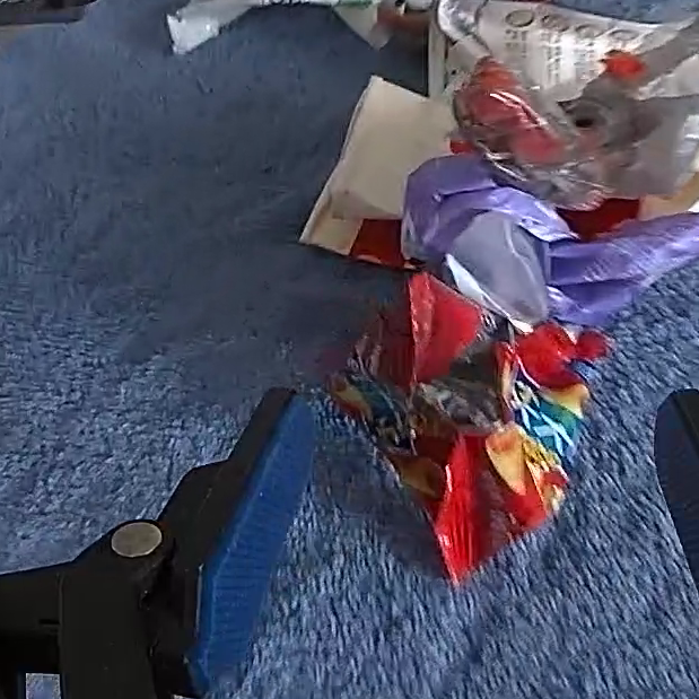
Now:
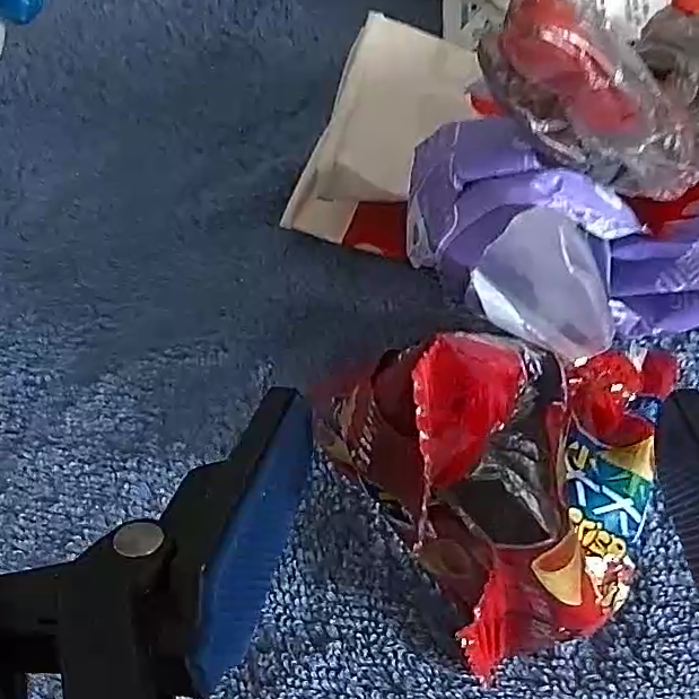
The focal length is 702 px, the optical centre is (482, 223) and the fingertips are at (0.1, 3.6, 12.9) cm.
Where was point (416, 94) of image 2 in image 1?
[408, 139]
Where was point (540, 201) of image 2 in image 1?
[494, 208]
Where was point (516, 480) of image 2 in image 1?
[477, 411]
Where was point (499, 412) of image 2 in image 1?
[464, 357]
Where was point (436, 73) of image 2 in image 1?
[424, 124]
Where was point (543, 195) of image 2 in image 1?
[497, 204]
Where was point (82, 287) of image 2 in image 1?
[134, 288]
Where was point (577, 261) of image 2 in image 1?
[521, 251]
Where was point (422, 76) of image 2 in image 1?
[413, 126]
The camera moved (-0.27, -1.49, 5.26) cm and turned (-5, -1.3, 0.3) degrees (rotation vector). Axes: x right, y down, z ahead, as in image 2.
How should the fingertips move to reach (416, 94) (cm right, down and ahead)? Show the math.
Match in image 1: (408, 139)
Lens distortion: small
With the camera's turn undone = (408, 139) rotated by (5, 1.3, -0.3) degrees = (423, 77)
Shift in y = 77 - 94 = -17 px
Pixels from centre = 77 - 223 = -146 px
Depth = (focal length * move down - pixels from centre * move ahead) / shift = (702 * (-1.49) - (-146) * 5.26) / (-17) = (-1045.98 - (-767.96)) / (-17) = -278.02 / (-17) = 16.4 cm
Right of the camera = (x - centre x) * depth / focal length = (416 - 482) * 16.4 / 702 = -1.5 cm
Down from the camera = (y - centre y) * depth / focal length = (94 - 223) * 16.4 / 702 = -3.0 cm
From the fingertips = (right, down, depth) - fingertips = (-1.5, -3.0, 16.4) - (0.1, 3.6, 12.9) = (-1.6, -6.6, 3.5) cm
Between the fingers? no
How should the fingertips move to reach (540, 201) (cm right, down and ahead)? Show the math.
Match in image 1: (494, 208)
Lens distortion: small
With the camera's turn undone = (494, 208) rotated by (5, 1.3, -0.3) degrees = (510, 146)
Shift in y = 146 - 201 = -55 px
Pixels from centre = 146 - 223 = -77 px
Depth = (focal length * move down - pixels from centre * move ahead) / shift = (702 * (-1.49) - (-77) * 5.26) / (-55) = (-1045.98 - (-405.02)) / (-55) = -640.96 / (-55) = 11.7 cm
Right of the camera = (x - centre x) * depth / focal length = (540 - 482) * 11.7 / 702 = 1.0 cm
Down from the camera = (y - centre y) * depth / focal length = (201 - 223) * 11.7 / 702 = -0.4 cm
From the fingertips = (right, down, depth) - fingertips = (1.0, -0.4, 11.7) - (0.1, 3.6, 12.9) = (0.9, -4.0, -1.2) cm
Between the fingers? no
